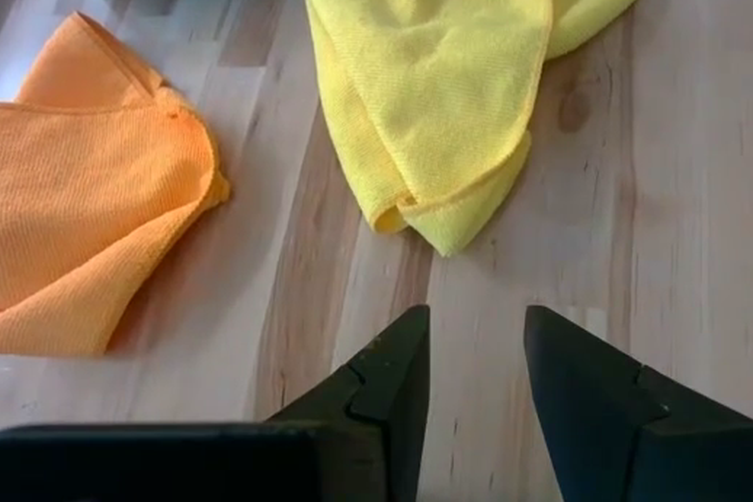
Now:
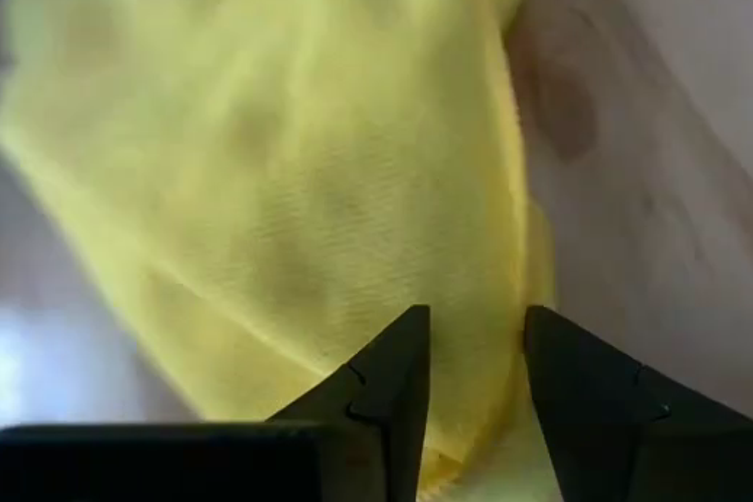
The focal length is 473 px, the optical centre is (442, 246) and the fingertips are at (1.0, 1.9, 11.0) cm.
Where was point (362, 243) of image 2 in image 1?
[436, 115]
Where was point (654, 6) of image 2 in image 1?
[645, 82]
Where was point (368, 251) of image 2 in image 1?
[437, 119]
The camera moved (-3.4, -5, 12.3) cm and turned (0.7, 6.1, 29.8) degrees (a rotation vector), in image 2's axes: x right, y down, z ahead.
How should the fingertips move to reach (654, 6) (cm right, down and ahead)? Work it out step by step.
In image 1: (645, 82)
Lens distortion: small
Corrected for the turn = (645, 82) rotated by (-0.7, -6.1, -29.8) degrees = (488, 29)
Shift in x = 488 - 654 = -166 px
Pixels from centre = 488 - 442 = 46 px
Depth = (focal length × move right - pixels from centre × move ahead) / shift = (473 × (-3.4) - 46 × 12.3) / (-166) = (-1608.2 - 565.8) / (-166) = -2174 / (-166) = 13.1 cm
Right of the camera = (x - centre x) × depth / focal length = (654 - 442) × 13.1 / 473 = 5.9 cm
Down from the camera = (y - centre y) × depth / focal length = (6 - 246) × 13.1 / 473 = -6.6 cm
From the fingertips = (right, down, depth) - fingertips = (5.9, -6.6, 13.1) - (1.0, 1.9, 11.0) = (4.9, -8.5, 2.1) cm
Would the fingertips close on that exact spot? no
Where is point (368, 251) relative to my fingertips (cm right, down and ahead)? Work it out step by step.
In image 1: (437, 119)
Lens distortion: small
Corrected for the turn = (437, 119) rotated by (-0.7, -6.1, -29.8) degrees = (327, 156)
Shift in y = 156 - 251 = -95 px
Pixels from centre = 156 - 246 = -90 px
Depth = (focal length × move down - pixels from centre × move ahead) / shift = (473 × (-5) - (-90) × 12.3) / (-95) = (-2365 - (-1107)) / (-95) = -1258 / (-95) = 13.2 cm
Right of the camera = (x - centre x) × depth / focal length = (368 - 442) × 13.2 / 473 = -2.1 cm
Down from the camera = (y - centre y) × depth / focal length = (251 - 246) × 13.2 / 473 = 0.1 cm
From the fingertips = (right, down, depth) - fingertips = (-2.1, 0.1, 13.2) - (1.0, 1.9, 11.0) = (-3.1, -1.8, 2.2) cm
Would the fingertips close on that exact spot? no
